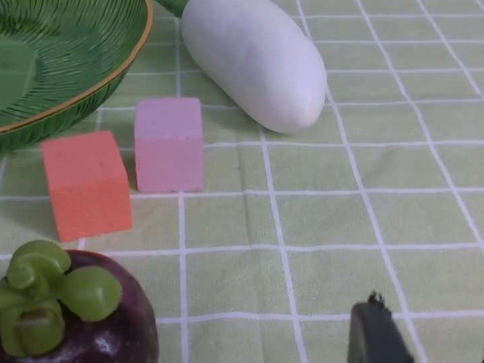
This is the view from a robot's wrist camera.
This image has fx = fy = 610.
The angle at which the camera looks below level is 42°.
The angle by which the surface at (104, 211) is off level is 89°.
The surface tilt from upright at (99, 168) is 85°.
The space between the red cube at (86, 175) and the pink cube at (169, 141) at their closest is 1.0 centimeters.
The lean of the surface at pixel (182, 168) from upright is 1°.
